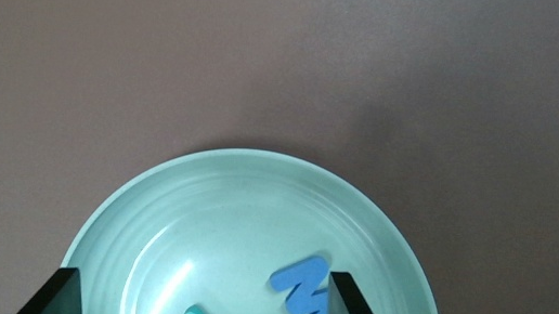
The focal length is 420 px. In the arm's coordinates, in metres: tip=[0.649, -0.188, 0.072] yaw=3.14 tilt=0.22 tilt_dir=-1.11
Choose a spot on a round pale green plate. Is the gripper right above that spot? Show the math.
Round pale green plate: pixel (198, 232)
Where the gripper would land: (227, 257)
Offset right in the image ~ -0.016 m
Offset up in the image ~ 0.014 m
Image right, in the arm's axes = (cos(yaw), sin(yaw)) = (cos(3.14), sin(3.14)) = (-1.000, 0.002)
Image up, in the arm's axes = (-sin(yaw), cos(yaw)) = (-0.002, -1.000)
Move = offset right * image right + offset up * image up = -0.016 * (-1.000, 0.002) + 0.014 * (-0.002, -1.000) = (0.016, -0.014) m
Goal = tip + move = (0.649, -0.188) + (0.016, -0.014) = (0.665, -0.202) m
Distance to move = sqrt(0.016**2 + (-0.014)**2) = 0.021 m
Lined up (within 0.02 m)? 0.021 >= 0.02, so no
